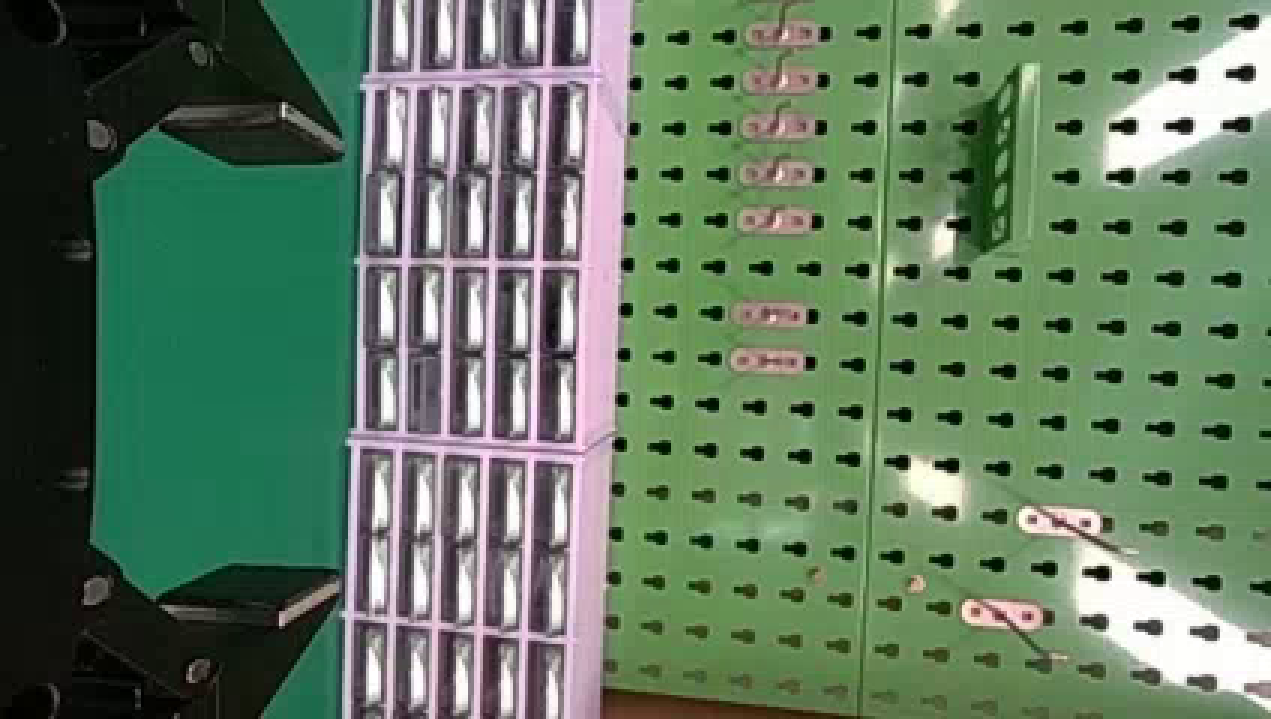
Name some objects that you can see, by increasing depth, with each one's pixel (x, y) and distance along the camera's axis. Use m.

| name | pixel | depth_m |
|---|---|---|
| green pegboard | [226, 298] | 0.450 |
| purple storage rack | [484, 426] | 0.579 |
| green perforated bracket | [1014, 115] | 0.592 |
| green pegboard | [1074, 450] | 0.644 |
| green pegboard | [750, 331] | 0.693 |

